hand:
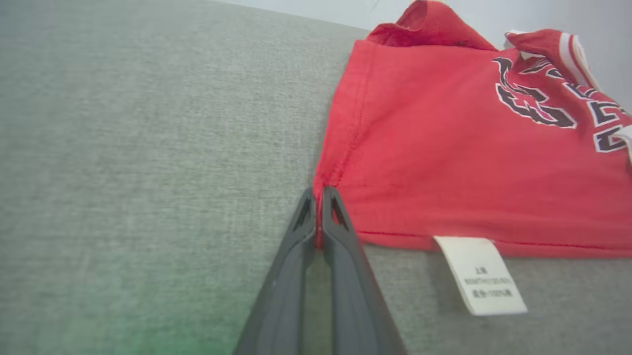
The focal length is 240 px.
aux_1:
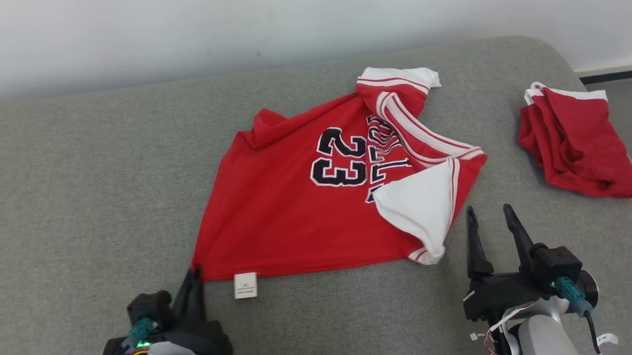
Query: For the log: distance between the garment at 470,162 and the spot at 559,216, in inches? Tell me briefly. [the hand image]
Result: It's about 2.3 inches.
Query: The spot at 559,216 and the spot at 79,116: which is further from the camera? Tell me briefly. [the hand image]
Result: Probably the spot at 559,216.
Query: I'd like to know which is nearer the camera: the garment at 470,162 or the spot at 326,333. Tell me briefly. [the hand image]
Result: The spot at 326,333 is in front.
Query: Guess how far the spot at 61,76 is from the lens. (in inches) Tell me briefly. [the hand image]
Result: Looks like 4.7 inches.
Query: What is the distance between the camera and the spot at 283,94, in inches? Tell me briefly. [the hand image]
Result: Its depth is about 5.7 inches.
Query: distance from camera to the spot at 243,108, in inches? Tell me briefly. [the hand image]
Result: That's 5.2 inches.
